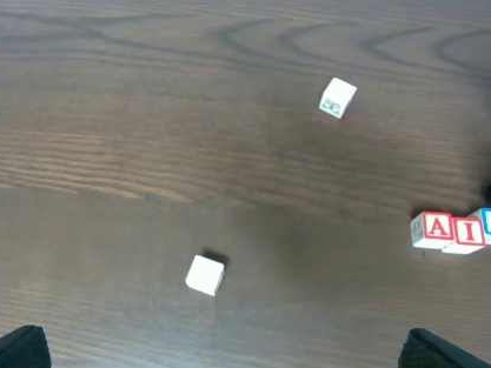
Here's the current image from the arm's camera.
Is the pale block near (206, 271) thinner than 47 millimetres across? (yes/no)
Yes.
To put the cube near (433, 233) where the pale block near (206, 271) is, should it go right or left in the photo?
Left.
